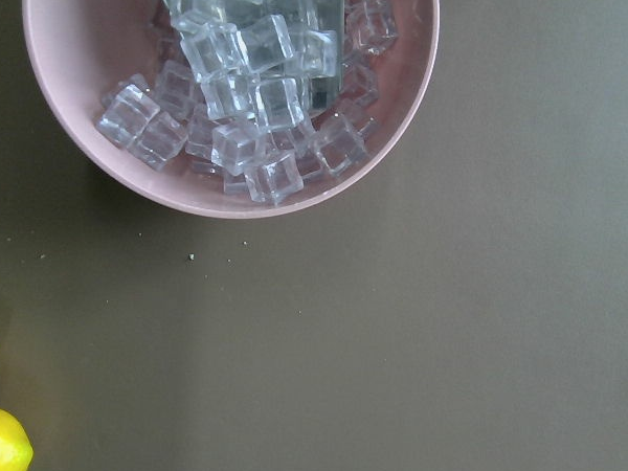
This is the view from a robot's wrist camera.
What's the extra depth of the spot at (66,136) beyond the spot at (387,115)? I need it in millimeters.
about 55mm

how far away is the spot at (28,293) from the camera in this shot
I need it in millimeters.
about 329mm

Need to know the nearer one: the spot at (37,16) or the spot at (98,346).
the spot at (37,16)

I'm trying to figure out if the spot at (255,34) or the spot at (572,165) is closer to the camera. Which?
the spot at (255,34)

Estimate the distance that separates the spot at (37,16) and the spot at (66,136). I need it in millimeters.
about 107mm

